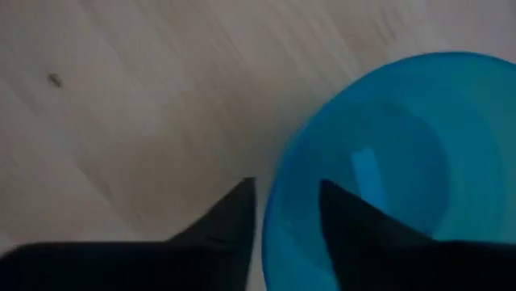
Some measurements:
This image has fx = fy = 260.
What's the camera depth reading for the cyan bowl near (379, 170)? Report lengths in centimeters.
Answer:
13.1
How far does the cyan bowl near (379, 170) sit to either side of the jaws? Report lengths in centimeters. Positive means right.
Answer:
5.0
